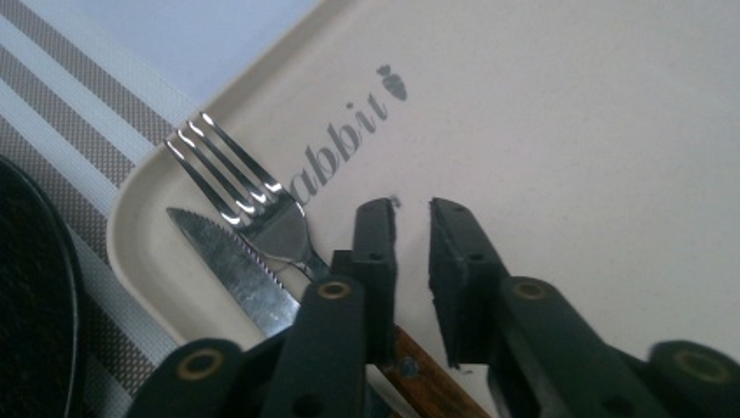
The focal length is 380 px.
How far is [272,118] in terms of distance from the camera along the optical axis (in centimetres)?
15.9

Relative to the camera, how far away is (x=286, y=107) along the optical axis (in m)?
0.160

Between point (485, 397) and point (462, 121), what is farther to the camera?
point (462, 121)

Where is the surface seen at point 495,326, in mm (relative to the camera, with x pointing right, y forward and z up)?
(25, 74, -23)

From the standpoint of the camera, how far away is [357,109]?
6.24 inches

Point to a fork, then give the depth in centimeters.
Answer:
[254, 205], 14.5 centimeters

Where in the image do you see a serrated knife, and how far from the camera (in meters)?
(231, 263), 0.137 meters

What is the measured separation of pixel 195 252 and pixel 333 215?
5.3 cm

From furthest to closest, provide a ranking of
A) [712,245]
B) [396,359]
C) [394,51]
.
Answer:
[394,51] → [712,245] → [396,359]

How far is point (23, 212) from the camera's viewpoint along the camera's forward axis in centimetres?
13.0

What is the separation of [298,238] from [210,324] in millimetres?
42

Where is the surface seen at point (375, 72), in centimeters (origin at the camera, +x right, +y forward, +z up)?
(0.2, 16.5, 5.9)

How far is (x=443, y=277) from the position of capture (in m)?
0.089

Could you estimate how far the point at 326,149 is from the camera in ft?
0.501

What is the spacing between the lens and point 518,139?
0.151m

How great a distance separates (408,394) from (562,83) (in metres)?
0.138

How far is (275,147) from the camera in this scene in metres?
0.154

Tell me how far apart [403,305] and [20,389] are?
0.120 meters

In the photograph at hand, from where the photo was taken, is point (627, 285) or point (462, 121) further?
point (462, 121)
